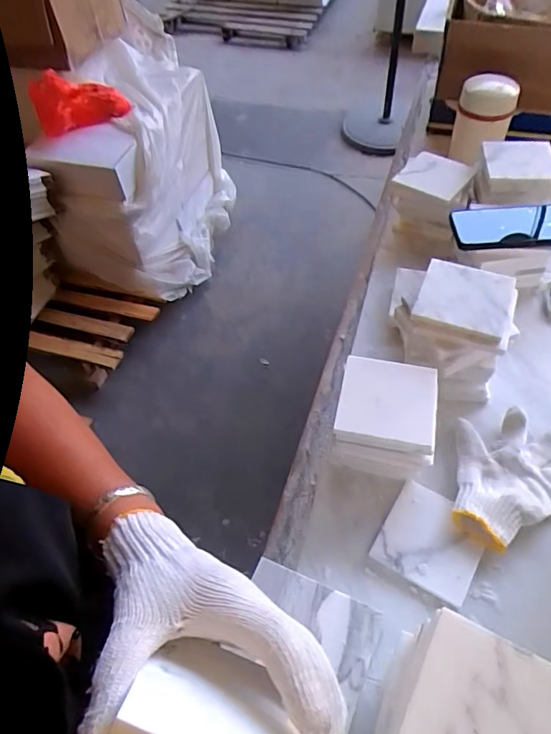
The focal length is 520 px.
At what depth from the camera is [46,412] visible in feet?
1.355

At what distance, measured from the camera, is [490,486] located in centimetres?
59.3

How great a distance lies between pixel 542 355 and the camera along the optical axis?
0.717 meters

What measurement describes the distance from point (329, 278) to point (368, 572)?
162.0 centimetres

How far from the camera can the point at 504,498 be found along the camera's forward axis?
0.571 m

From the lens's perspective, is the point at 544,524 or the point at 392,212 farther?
the point at 392,212

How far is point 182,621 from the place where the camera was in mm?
289

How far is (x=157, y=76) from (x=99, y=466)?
177.5 centimetres

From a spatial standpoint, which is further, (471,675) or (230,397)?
(230,397)

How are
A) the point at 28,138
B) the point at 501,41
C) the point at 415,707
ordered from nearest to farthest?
the point at 415,707 → the point at 501,41 → the point at 28,138

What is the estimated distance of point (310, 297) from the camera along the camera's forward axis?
203.5cm

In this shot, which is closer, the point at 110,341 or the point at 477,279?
the point at 477,279

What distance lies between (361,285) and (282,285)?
4.186 feet

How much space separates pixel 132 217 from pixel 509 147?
117.8 centimetres

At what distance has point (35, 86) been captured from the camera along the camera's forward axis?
1521 mm

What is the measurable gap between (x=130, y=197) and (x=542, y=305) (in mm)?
1305

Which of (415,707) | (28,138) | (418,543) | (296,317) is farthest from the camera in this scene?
(296,317)

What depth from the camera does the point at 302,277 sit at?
2095 mm

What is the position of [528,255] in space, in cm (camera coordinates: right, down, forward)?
(34.7, -15.3, 71.7)

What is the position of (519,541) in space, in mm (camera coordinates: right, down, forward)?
(264, 189, 566)

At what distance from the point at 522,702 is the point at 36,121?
1.803 meters

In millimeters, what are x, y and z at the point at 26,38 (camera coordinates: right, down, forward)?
(-736, -968, 1542)

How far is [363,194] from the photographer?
2.456 m
